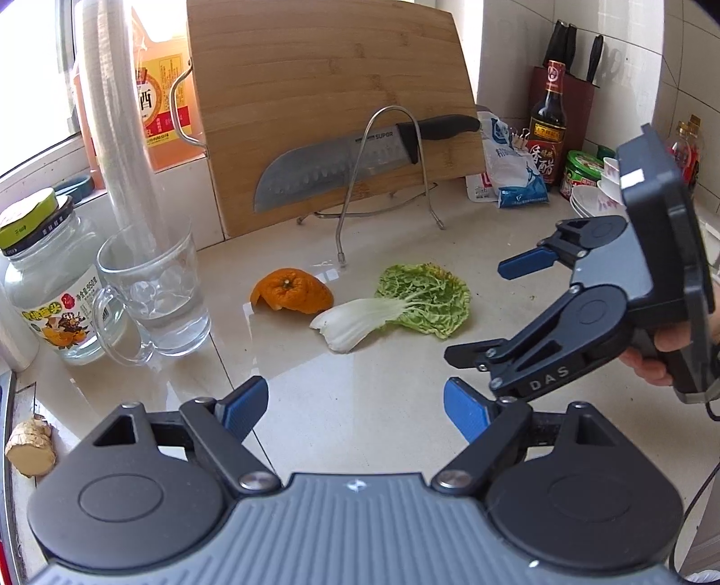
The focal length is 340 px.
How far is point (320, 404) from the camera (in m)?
0.225
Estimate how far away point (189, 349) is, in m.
0.254
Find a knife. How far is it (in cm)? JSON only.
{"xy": [324, 169], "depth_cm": 30.0}
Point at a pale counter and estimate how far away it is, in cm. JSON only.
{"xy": [369, 405], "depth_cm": 22.5}
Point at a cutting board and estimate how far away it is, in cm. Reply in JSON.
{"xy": [333, 108], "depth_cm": 29.1}
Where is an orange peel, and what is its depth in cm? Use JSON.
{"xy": [293, 290], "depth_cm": 26.9}
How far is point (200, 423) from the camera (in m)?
0.081
